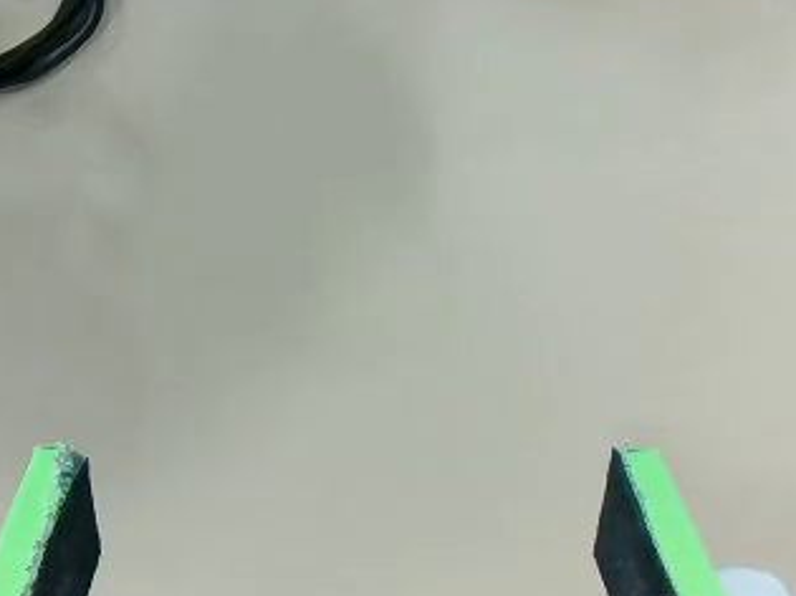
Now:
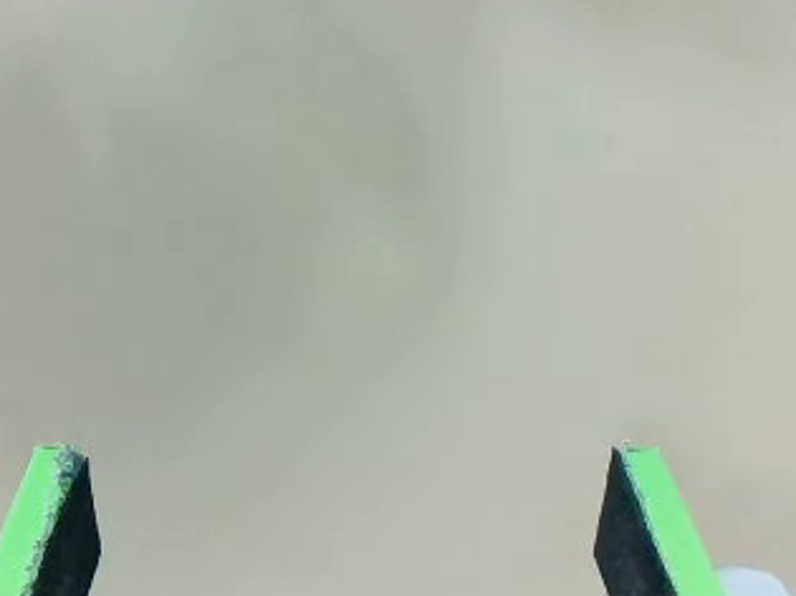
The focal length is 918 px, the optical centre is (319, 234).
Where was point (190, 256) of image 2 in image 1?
[189, 255]
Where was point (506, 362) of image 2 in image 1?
[505, 361]
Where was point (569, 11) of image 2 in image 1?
[568, 10]
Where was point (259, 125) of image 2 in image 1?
[257, 124]
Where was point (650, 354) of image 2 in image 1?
[649, 354]
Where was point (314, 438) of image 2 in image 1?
[313, 437]
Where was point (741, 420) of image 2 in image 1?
[740, 420]
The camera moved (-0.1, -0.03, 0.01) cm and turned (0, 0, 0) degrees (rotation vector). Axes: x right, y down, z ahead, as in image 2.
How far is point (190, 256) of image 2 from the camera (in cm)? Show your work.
Match in image 1: (189, 255)
Lens distortion: small
With the camera's turn undone = (189, 255) rotated by (0, 0, 0) degrees = (189, 255)
Shift in x = 189 - 190 = -1 px, too small to triangulate
Estimated depth: about 45.5 cm
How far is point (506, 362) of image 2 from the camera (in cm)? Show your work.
Match in image 1: (505, 361)
Lens distortion: small
With the camera's turn undone = (505, 361) rotated by (0, 0, 0) degrees = (505, 361)
Shift in x = 505 - 506 = -1 px, too small to triangulate
Estimated depth: about 41.5 cm
